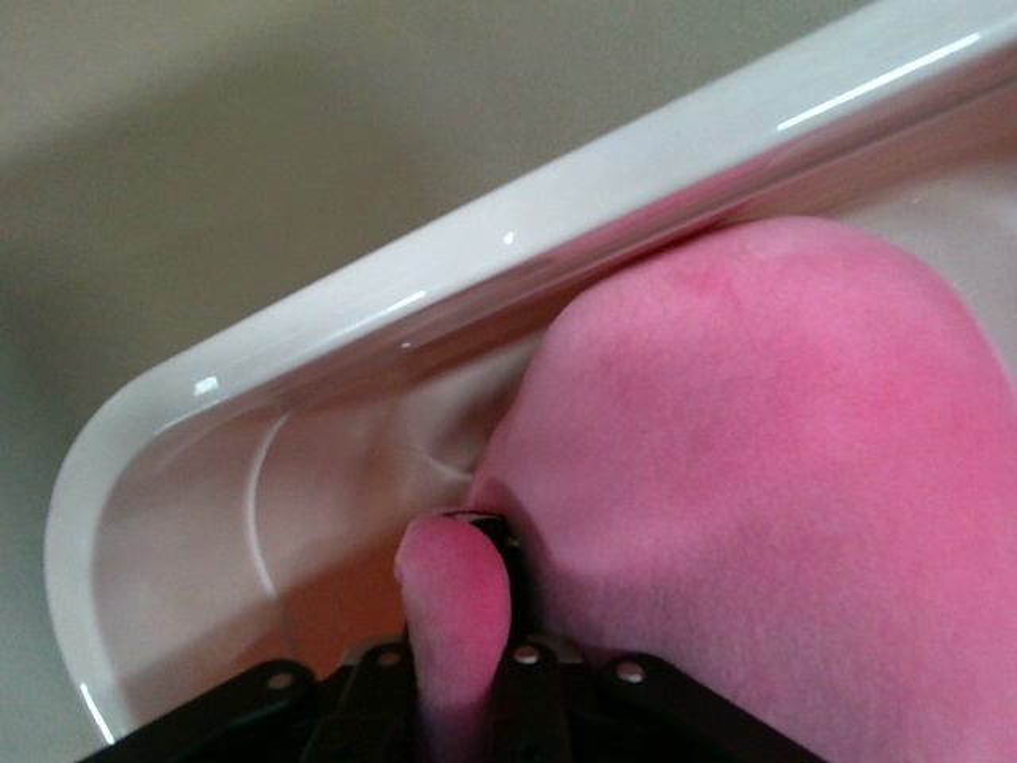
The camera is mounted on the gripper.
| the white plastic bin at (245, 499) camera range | 17.4 cm |
